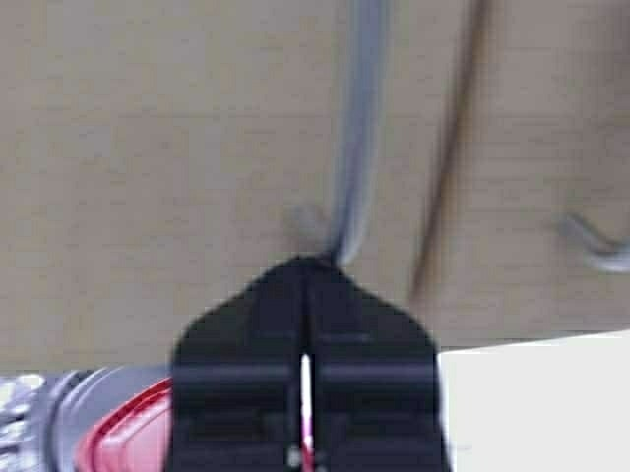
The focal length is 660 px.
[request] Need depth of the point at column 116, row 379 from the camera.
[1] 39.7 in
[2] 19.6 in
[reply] [2] 19.6 in
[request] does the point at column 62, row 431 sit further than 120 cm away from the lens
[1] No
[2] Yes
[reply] [1] No
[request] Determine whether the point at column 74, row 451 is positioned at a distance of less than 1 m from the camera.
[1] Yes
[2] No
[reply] [1] Yes
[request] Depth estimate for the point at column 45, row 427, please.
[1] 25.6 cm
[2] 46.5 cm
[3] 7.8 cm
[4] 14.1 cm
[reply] [2] 46.5 cm
